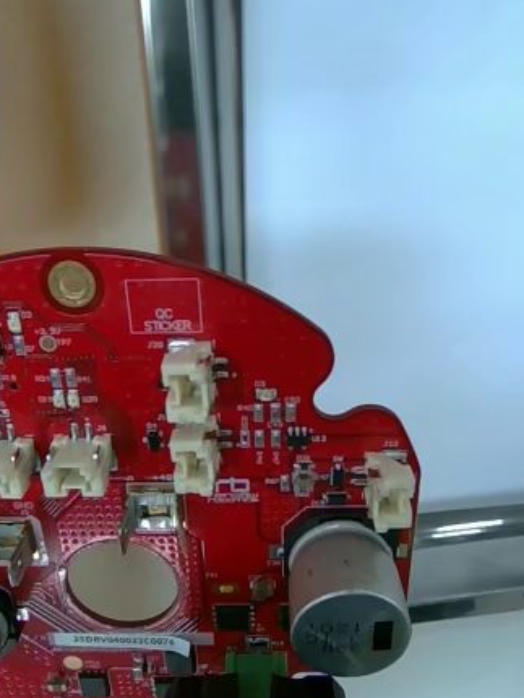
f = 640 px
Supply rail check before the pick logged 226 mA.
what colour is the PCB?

It's red.

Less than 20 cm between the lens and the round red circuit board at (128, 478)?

Yes

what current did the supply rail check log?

It logged 226 mA.

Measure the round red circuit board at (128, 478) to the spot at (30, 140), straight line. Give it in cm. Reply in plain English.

As the crow flies, the round red circuit board at (128, 478) to the spot at (30, 140) is 11.8 cm.

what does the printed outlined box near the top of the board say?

It says QC STICKER.

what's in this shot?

A close-up of a circuit board with curved edges, several plug connectors and a big cylindrical capacitor, with metal bars and a pale surface behind it.

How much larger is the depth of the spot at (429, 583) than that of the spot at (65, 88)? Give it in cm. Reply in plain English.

The spot at (429, 583) is farther from the camera than the spot at (65, 88) by 5.8 cm.

